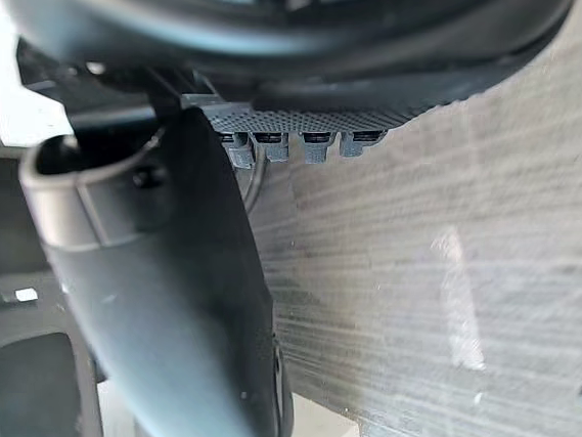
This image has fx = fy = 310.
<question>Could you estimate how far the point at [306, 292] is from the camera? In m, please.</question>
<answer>The camera is 0.976 metres from the point at [306, 292].</answer>
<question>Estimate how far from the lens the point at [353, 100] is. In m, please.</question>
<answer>Approximately 0.071 metres.</answer>
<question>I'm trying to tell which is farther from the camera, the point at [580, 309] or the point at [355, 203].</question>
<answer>Farther: the point at [355, 203]</answer>
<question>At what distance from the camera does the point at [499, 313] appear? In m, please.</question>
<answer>Somewhere near 0.546 metres.</answer>
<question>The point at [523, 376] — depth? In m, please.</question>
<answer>Roughly 0.526 metres.</answer>
